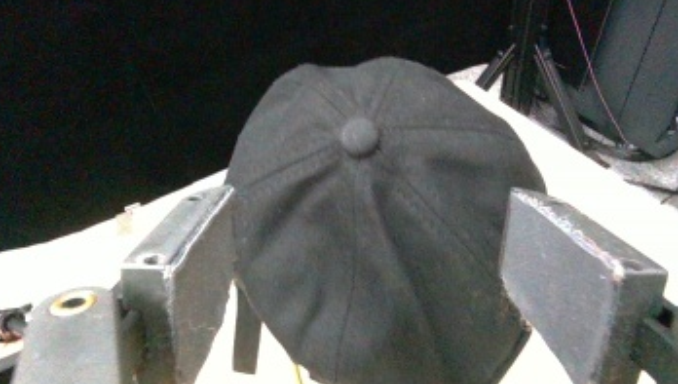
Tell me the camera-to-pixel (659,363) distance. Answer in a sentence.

Pixel (659,363) has a depth from the camera of 6.4 cm.

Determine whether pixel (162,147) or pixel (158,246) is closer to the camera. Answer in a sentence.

Between pixel (162,147) and pixel (158,246), the lens is nearest to pixel (158,246).

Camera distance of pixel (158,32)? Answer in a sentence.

The estimated depth of pixel (158,32) from the camera is 97.2 cm.

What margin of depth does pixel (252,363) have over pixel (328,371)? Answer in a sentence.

From the camera, pixel (252,363) is more distant than pixel (328,371) by 9.9 cm.

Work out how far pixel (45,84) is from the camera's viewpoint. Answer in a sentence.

The distance from the camera to pixel (45,84) is 94.2 cm.

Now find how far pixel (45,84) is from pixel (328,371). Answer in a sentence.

The vector from pixel (328,371) to pixel (45,84) has a length of 105.8 cm.

